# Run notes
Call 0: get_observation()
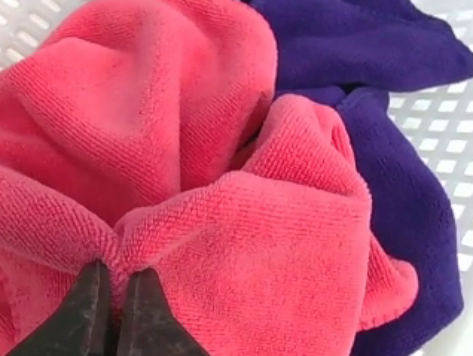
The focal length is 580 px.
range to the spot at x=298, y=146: 17.0 centimetres.
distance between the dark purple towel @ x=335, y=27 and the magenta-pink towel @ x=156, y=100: 11.8 centimetres.
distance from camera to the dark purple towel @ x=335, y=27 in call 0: 26.4 centimetres.
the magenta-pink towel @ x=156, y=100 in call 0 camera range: 17.4 centimetres.
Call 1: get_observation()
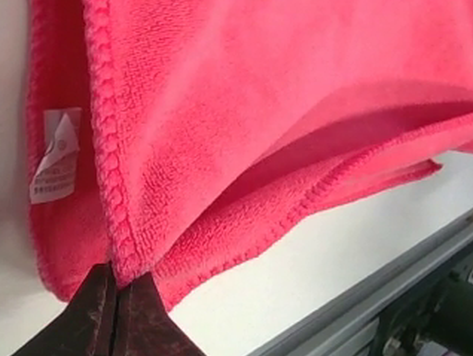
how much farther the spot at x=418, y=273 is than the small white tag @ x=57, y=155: 34.3 centimetres.
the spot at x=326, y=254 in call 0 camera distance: 16.4 centimetres.
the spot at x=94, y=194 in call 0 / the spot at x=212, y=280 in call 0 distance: 4.6 centimetres.
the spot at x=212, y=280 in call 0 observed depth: 15.0 centimetres.
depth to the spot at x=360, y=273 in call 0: 17.1 centimetres.
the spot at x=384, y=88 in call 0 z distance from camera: 26.6 centimetres.
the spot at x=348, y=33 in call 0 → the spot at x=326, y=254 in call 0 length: 13.3 centimetres.
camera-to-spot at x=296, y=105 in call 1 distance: 22.0 centimetres.
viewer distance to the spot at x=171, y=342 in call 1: 9.1 centimetres.
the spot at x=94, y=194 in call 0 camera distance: 16.9 centimetres.
